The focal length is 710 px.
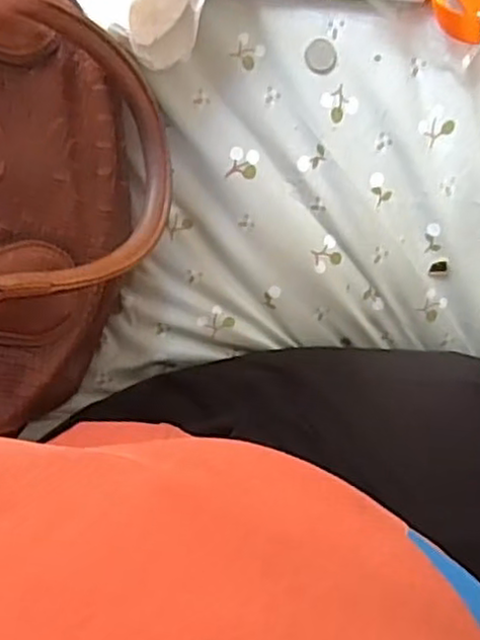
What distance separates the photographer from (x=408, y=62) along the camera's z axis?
0.472 metres

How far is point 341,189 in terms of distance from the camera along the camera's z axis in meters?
0.483

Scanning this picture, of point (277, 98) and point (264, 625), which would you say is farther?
point (277, 98)

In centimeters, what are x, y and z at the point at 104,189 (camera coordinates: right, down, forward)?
(-8.3, -7.9, 44.3)

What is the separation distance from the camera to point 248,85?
47.3 centimetres

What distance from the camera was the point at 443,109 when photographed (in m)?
0.473

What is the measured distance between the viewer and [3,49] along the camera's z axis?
0.389 m

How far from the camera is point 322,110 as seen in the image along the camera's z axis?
473mm

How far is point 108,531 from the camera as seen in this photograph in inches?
6.66

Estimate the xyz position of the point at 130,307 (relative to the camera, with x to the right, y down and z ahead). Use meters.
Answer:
(-0.078, -0.008, 0.504)

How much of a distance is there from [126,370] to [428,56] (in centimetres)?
28.8

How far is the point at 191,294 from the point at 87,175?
0.365 ft

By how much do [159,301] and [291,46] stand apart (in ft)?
0.612

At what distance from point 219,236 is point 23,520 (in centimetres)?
34.7

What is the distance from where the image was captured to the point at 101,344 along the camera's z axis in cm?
50.9

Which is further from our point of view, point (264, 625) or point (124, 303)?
point (124, 303)

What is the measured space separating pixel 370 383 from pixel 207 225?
156 mm

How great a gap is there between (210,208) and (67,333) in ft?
0.437

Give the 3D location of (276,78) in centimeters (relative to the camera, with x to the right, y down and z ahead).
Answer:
(2.3, -15.4, 47.2)

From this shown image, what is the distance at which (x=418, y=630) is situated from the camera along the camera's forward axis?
20.1 centimetres
